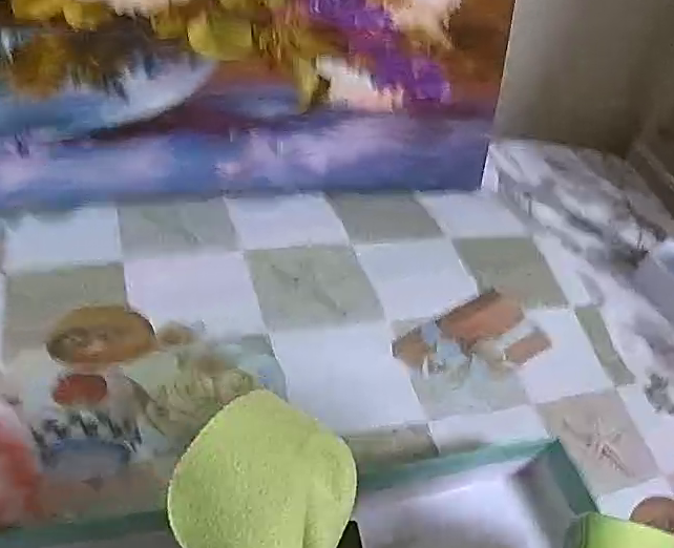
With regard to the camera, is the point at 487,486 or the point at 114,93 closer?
the point at 487,486

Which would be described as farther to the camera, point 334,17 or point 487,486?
point 334,17

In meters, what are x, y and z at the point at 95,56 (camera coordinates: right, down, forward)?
(-0.131, -0.125, 0.328)

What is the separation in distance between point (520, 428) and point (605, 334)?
11.1 centimetres

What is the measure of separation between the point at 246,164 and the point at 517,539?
0.864 ft

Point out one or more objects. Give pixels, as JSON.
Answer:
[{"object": "lime-green cloth", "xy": [266, 494]}]

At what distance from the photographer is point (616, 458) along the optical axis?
319mm

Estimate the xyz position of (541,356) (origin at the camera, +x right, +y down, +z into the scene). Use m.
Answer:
(0.119, 0.045, 0.359)

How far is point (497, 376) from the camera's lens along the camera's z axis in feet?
1.116

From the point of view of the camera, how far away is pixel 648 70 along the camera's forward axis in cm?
56.7

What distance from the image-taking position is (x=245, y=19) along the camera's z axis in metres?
0.349

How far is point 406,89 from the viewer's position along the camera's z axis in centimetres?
40.6

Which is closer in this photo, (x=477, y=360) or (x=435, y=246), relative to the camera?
(x=477, y=360)

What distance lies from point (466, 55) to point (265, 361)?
0.807 feet

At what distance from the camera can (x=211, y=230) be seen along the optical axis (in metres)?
0.371

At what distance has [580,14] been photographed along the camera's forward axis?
20.00 inches

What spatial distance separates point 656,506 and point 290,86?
318 mm

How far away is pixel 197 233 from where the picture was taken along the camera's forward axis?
36.7 cm
